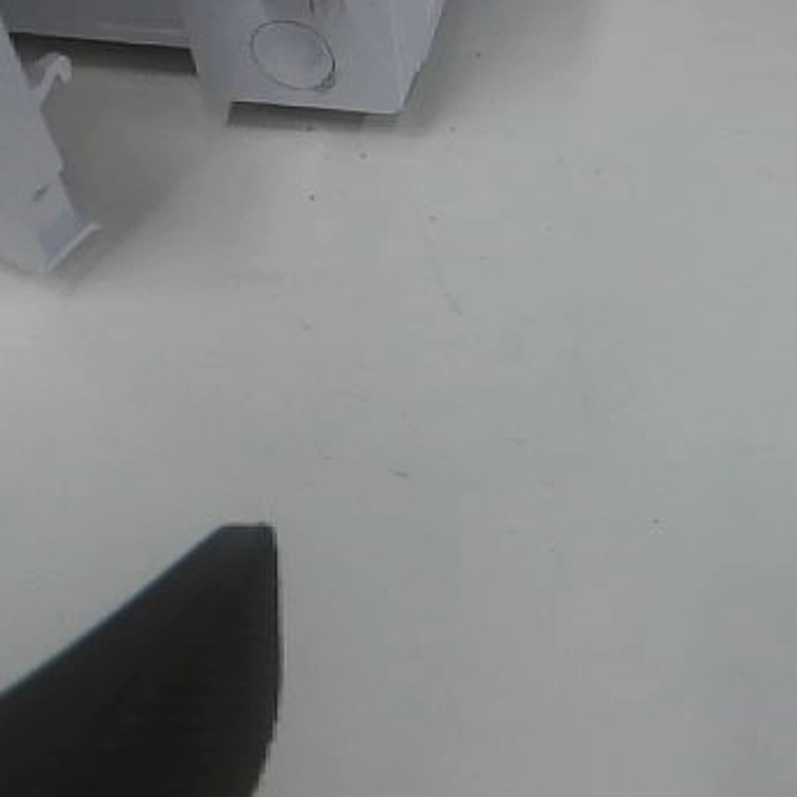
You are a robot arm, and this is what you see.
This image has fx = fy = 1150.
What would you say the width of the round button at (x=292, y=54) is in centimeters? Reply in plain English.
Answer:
About 3.6 cm, judging by the image.
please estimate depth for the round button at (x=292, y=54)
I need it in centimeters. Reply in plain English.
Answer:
Close to 50.8 cm.
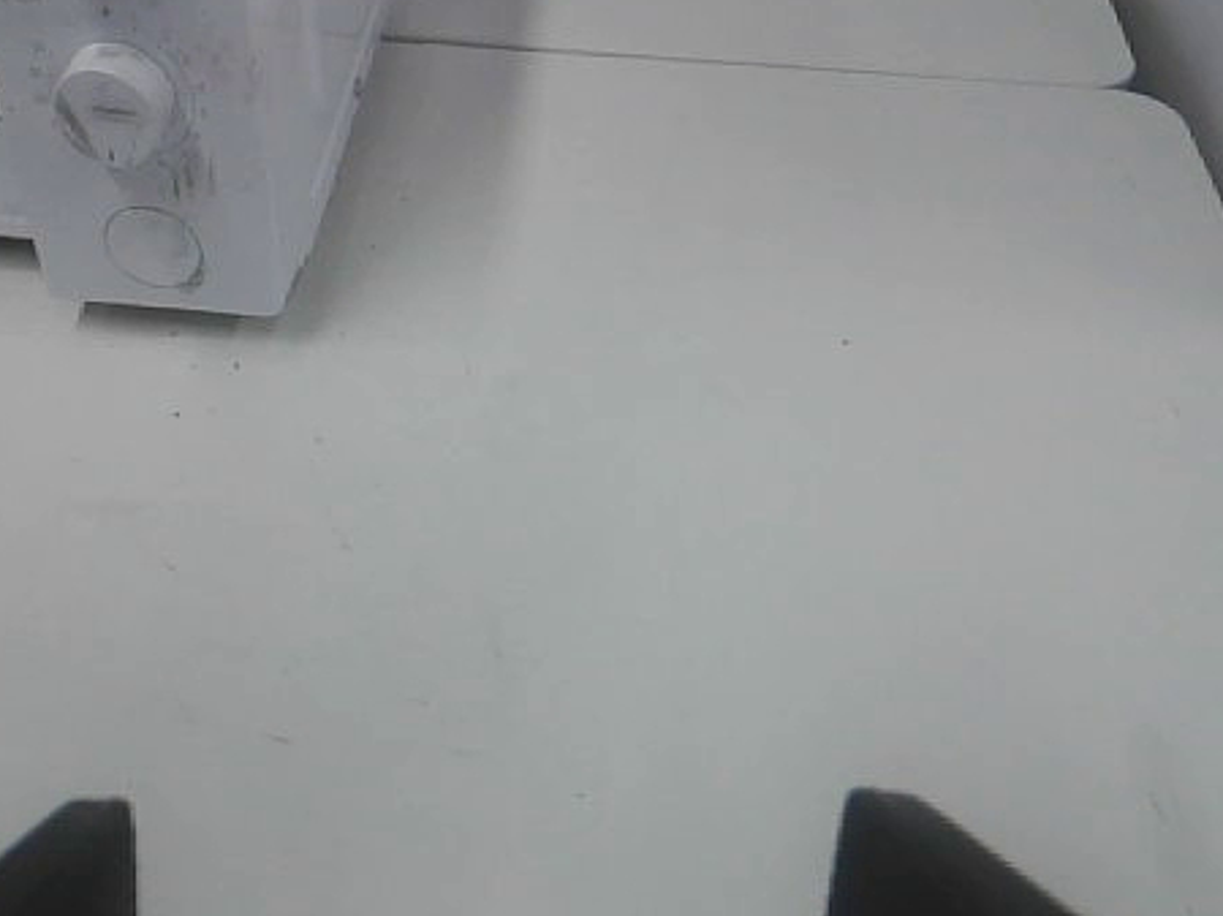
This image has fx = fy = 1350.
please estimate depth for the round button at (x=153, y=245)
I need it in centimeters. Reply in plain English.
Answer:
Close to 50.8 cm.
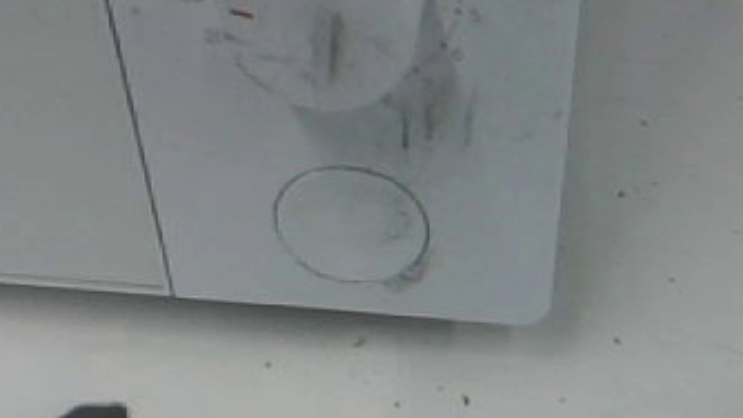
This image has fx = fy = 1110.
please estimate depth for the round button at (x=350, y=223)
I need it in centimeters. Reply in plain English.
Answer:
Close to 25.3 cm.
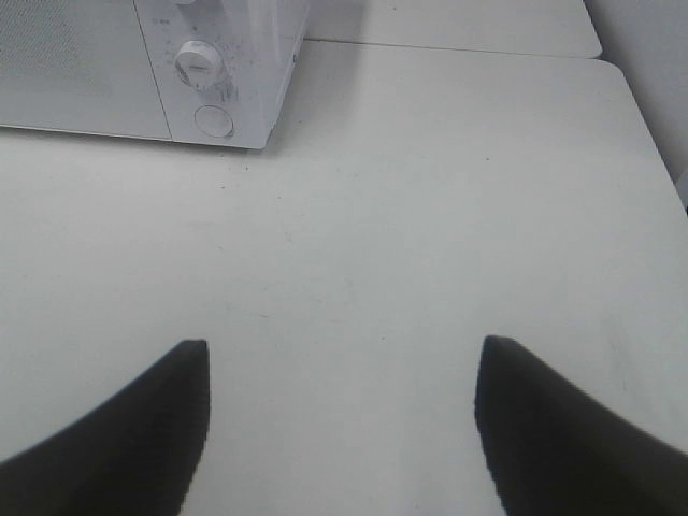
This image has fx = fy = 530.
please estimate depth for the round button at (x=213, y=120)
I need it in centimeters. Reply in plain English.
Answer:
Close to 50.8 cm.
